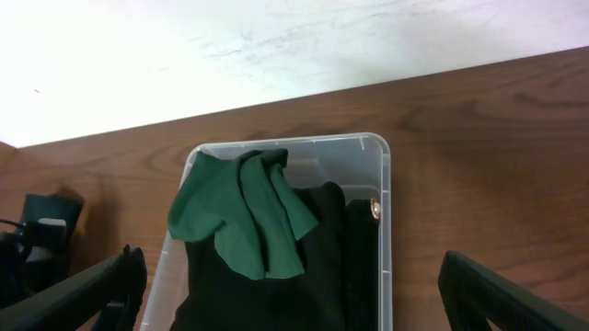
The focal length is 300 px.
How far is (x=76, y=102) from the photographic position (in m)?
0.637

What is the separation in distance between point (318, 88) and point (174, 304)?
1.362ft

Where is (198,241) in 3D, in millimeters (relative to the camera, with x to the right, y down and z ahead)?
(-117, 97, 373)

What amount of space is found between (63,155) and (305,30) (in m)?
0.712

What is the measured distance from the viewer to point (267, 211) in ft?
1.027

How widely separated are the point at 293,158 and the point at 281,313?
0.197 m

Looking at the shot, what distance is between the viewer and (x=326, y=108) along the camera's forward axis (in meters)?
0.547

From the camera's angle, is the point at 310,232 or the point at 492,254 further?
the point at 492,254

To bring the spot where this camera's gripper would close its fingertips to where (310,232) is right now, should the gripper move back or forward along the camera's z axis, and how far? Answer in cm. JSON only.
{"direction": "forward", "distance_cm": 21.5}

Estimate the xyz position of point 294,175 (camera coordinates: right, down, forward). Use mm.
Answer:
(5, 17, 457)

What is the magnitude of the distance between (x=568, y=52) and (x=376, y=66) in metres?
0.276

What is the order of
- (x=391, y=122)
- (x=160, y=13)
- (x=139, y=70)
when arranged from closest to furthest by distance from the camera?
1. (x=160, y=13)
2. (x=391, y=122)
3. (x=139, y=70)

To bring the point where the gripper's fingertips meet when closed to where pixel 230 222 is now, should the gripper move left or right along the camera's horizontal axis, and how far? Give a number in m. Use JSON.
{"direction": "left", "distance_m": 0.066}

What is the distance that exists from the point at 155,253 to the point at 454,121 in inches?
21.81

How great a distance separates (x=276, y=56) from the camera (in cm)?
49.0

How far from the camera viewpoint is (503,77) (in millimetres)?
458

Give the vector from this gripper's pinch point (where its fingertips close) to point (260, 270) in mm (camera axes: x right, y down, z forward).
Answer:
(-32, 74, 210)

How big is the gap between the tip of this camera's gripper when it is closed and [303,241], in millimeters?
222

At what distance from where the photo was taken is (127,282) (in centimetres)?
8.5

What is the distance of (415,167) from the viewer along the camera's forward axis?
1.468 ft

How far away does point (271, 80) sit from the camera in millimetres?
541

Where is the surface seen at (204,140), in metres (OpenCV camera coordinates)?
(-0.180, -0.049, 0.616)

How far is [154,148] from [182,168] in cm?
10.9

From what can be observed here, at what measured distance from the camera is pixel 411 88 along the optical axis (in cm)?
50.5

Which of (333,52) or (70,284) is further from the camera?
(333,52)

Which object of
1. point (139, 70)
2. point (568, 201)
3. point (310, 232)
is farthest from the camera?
point (139, 70)
